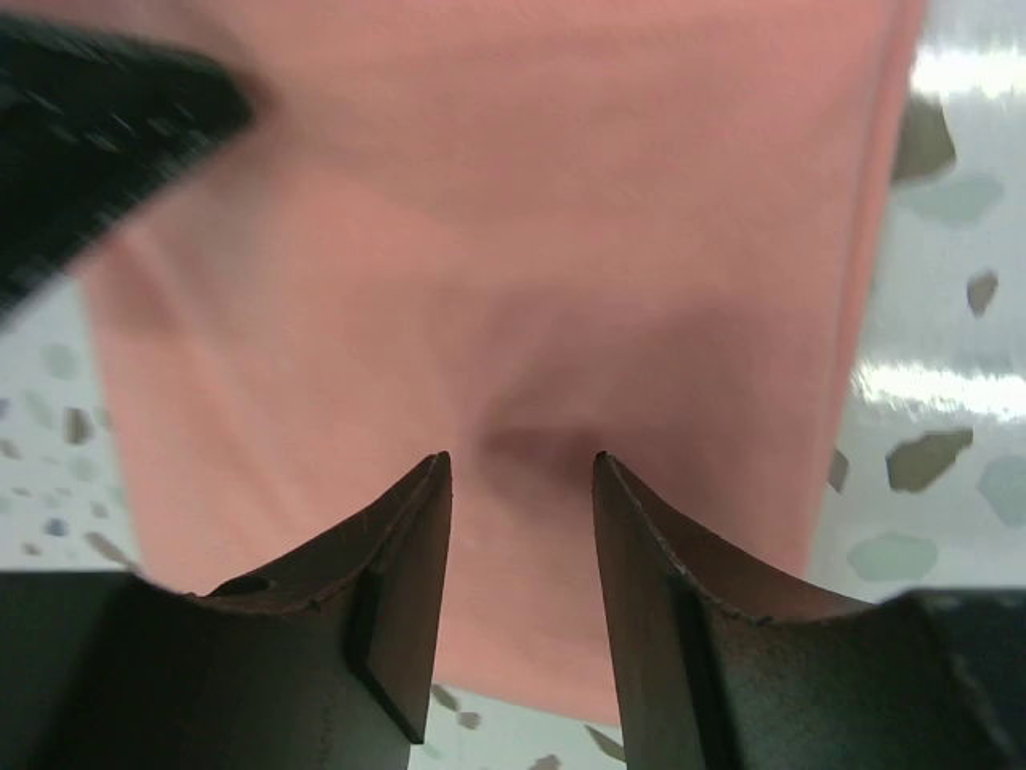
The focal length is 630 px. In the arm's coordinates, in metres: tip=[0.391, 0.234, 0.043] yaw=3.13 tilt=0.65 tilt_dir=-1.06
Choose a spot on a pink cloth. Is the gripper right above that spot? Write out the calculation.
Pink cloth: pixel (521, 236)
Going straight down, the gripper lands at: (542, 445)
Gap right in the image ≈ -0.004 m
Gap up in the image ≈ 0.053 m
Image right, in the arm's axes = (cos(yaw), sin(yaw)) = (cos(3.13), sin(3.13)) = (-1.000, 0.012)
Image up, in the arm's axes = (-sin(yaw), cos(yaw)) = (-0.012, -1.000)
Move = gap right × image right + gap up × image up = -0.004 × (-1.000, 0.012) + 0.053 × (-0.012, -1.000) = (0.003, -0.053) m
New position = tip + move = (0.391, 0.234) + (0.003, -0.053) = (0.394, 0.181) m
Distance to move = √(0.003² + (-0.053)²) = 0.053 m
Lined up (within 0.02 m)? 0.053 ≥ 0.02, so no
